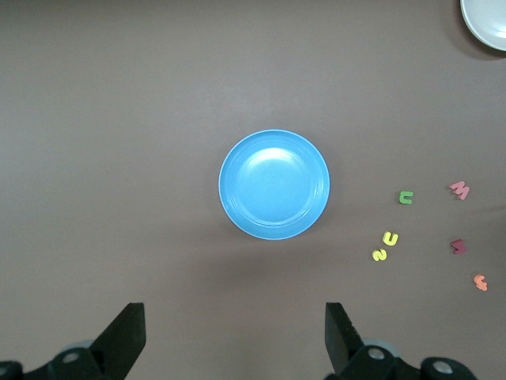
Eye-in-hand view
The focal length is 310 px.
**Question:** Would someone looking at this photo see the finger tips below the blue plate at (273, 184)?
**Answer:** yes

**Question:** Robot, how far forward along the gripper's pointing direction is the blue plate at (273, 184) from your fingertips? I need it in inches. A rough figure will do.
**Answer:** roughly 16 in

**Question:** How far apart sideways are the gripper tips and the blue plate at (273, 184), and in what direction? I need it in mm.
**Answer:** right by 42 mm

